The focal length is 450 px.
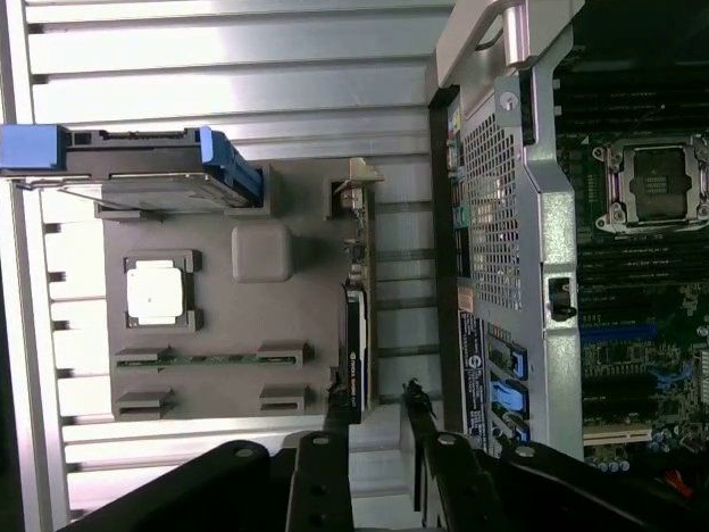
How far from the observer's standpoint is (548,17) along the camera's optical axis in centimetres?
20.2

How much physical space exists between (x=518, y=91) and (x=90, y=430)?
0.41 m

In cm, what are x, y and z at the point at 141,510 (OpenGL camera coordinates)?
(-3.8, -4.4, -7.8)

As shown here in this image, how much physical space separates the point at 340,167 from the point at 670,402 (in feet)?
1.09

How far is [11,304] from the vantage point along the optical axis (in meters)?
0.36

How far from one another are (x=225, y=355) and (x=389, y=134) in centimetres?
22.4

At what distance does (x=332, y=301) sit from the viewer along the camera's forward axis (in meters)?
0.36

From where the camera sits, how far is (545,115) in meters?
0.22

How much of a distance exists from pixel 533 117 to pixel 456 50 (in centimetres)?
8.1

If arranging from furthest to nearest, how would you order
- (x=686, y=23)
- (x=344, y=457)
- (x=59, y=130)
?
(x=686, y=23) → (x=59, y=130) → (x=344, y=457)

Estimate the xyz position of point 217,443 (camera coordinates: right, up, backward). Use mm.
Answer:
(-115, -149, -372)

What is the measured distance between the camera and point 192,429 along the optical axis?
37.1 cm

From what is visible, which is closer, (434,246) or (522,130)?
(522,130)

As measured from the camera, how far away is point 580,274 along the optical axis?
35.2cm

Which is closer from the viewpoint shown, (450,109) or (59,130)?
(59,130)

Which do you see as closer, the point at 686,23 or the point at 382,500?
the point at 686,23

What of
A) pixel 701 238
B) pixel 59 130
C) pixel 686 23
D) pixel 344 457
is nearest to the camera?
pixel 344 457

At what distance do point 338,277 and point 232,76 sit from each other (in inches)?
7.29

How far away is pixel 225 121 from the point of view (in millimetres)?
365

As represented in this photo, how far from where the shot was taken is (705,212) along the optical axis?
0.35 m

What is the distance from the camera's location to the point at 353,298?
0.960 ft

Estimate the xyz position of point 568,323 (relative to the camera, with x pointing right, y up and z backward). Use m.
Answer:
(0.098, -0.026, -0.204)

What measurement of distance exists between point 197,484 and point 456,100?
1.008ft
